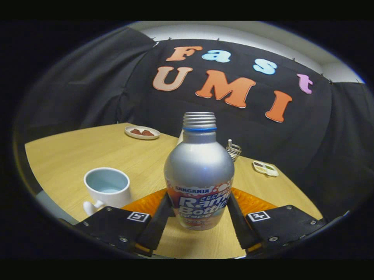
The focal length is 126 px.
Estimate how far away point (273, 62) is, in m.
0.648
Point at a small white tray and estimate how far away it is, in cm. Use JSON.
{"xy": [265, 168], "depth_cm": 66.1}
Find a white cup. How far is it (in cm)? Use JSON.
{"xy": [106, 187], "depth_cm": 17.0}
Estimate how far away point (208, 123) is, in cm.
10.1
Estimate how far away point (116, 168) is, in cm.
32.1
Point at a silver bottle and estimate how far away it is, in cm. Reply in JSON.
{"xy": [199, 167], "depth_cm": 9.4}
